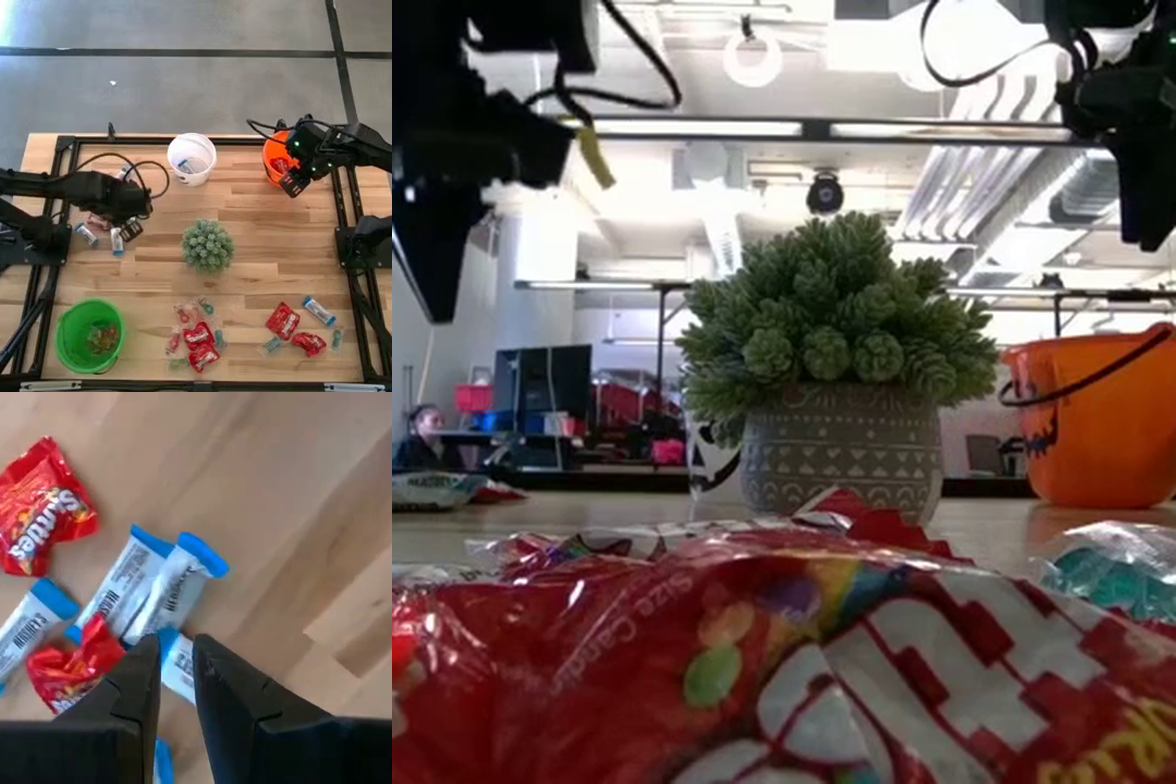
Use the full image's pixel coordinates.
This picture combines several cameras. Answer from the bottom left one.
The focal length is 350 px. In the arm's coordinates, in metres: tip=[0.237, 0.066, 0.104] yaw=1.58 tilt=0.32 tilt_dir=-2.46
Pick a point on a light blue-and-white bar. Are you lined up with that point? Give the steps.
Light blue-and-white bar: at (176, 663)
Spot straight below the gripper: (202, 602)
Error right in the picture ≈ -0.014 m
Error up in the picture ≈ -0.035 m
Picture right, in the arm's axes = (cos(yaw), sin(yaw)) = (cos(1.58), sin(1.58)) = (-0.009, 1.000)
Picture up, in the arm's axes = (-sin(yaw), cos(yaw)) = (-1.000, -0.009)
Move = error right × picture right + error up × picture up = -0.014 × (-0.009, 1.000) + (-0.035) × (-1.000, -0.009) = (0.035, -0.014) m
Target = tip + move = (0.237, 0.066) + (0.035, -0.014) = (0.272, 0.052) m
Length of the move = √(0.035² + (-0.014)²) = 0.038 m
Lined up (within 0.02 m)? 0.038 ≥ 0.02, so no
